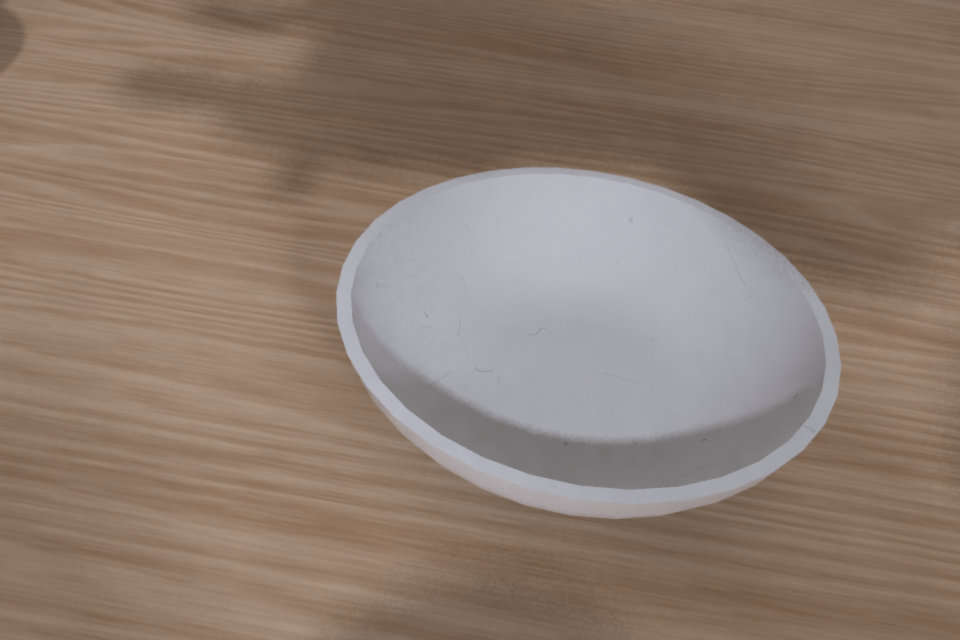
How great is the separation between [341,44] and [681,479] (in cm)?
22.5

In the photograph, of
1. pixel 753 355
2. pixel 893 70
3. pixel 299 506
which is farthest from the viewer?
pixel 893 70

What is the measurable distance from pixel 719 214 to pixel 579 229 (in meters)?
0.035

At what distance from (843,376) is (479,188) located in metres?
0.101

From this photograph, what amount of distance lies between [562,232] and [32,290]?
0.433ft

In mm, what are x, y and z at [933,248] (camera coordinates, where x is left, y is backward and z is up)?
(-135, -268, 21)

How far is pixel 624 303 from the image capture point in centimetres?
22.7

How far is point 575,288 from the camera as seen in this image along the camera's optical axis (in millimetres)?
229

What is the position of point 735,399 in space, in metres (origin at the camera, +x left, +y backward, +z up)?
(-0.057, -0.200, -0.018)

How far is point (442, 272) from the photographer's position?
21.9cm

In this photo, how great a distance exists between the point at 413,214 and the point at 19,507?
0.103 meters

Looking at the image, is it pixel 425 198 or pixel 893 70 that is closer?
pixel 425 198

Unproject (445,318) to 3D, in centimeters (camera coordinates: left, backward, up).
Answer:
(0.8, -21.5, 0.0)

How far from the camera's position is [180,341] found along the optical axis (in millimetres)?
210

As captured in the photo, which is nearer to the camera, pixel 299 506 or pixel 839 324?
pixel 299 506

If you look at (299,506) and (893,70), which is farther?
(893,70)

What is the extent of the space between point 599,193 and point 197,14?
0.652ft

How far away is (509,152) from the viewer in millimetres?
288

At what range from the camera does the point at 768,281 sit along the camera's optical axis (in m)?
0.210

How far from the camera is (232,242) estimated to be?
240mm

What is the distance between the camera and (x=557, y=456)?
18.9 centimetres

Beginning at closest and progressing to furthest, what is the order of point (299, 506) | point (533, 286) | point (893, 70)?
1. point (299, 506)
2. point (533, 286)
3. point (893, 70)

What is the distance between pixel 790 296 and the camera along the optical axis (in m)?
0.203
